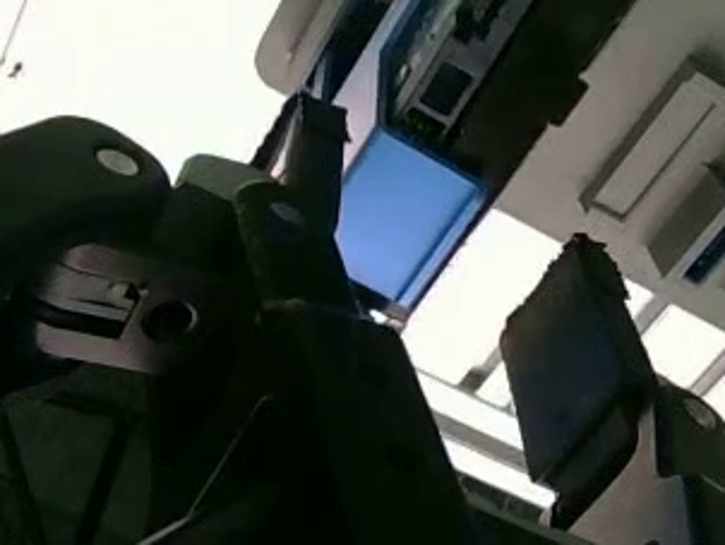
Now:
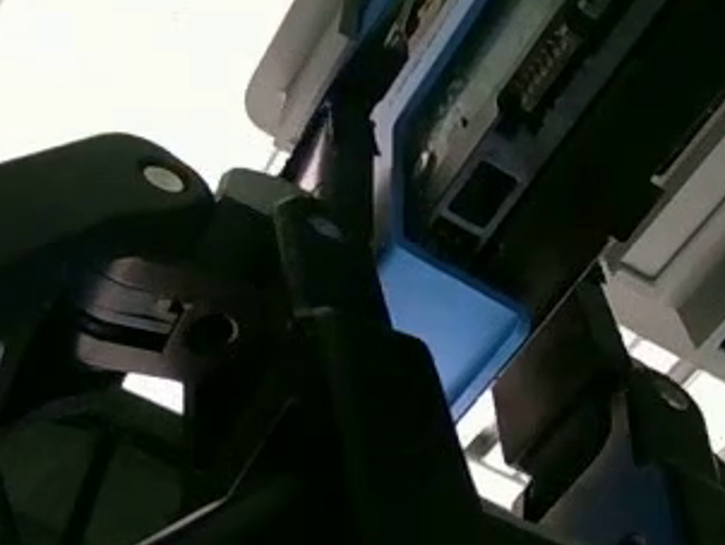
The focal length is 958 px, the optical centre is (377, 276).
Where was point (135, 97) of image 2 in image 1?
[154, 65]
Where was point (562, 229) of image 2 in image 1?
[509, 111]
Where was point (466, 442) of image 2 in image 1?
[460, 377]
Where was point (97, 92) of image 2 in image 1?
[122, 57]
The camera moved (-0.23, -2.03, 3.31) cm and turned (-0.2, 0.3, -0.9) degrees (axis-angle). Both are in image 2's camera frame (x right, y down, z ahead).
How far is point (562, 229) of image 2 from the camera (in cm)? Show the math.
Same point in image 1: (509, 111)
Lens distortion: small
Corrected for the turn = (509, 111) rotated by (0.2, -0.3, 0.9) degrees = (507, 110)
Disparity in y = 110 - 229 = -119 px
Pixels from centre = 110 - 276 = -166 px
Depth = (focal length × move down - pixels from centre × move ahead) / disparity = (958 × (-2.03) - (-166) × 3.31) / (-119) = (-1944.74 - (-549.46)) / (-119) = -1395.28 / (-119) = 11.7 cm
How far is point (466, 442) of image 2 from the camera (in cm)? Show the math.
Same point in image 1: (460, 377)
Lens distortion: small
Corrected for the turn = (460, 377) rotated by (0.2, -0.3, 0.9) degrees = (453, 375)
Disparity in y = 375 - 442 = -67 px
Pixels from centre = 375 - 276 = 99 px
Depth = (focal length × move down - pixels from centre × move ahead) / disparity = (958 × (-2.03) - 99 × 3.31) / (-67) = (-1944.74 - 327.69) / (-67) = -2272.43 / (-67) = 33.9 cm
